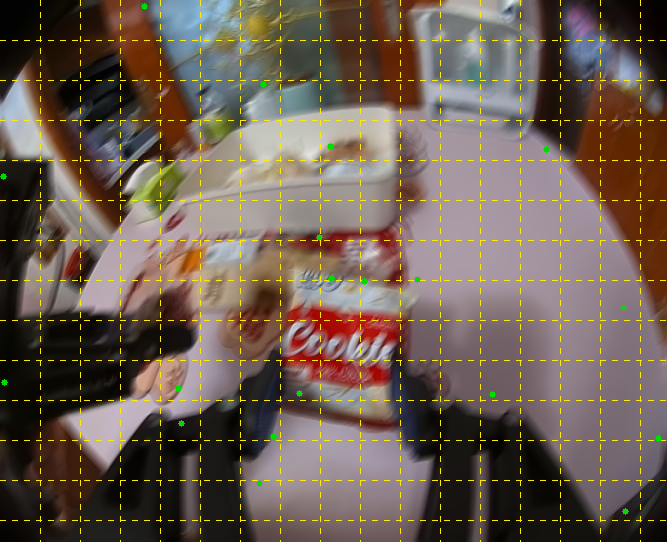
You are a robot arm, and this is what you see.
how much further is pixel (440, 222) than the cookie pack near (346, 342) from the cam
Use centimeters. 18.3
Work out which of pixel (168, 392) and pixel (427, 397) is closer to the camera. pixel (427, 397)
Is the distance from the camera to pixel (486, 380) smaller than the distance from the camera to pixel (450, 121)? Yes
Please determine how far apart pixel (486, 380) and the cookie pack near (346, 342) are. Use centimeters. 16.0
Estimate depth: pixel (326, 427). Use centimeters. 19.3
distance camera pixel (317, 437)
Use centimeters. 18.9
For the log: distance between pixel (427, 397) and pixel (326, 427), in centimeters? 14.5
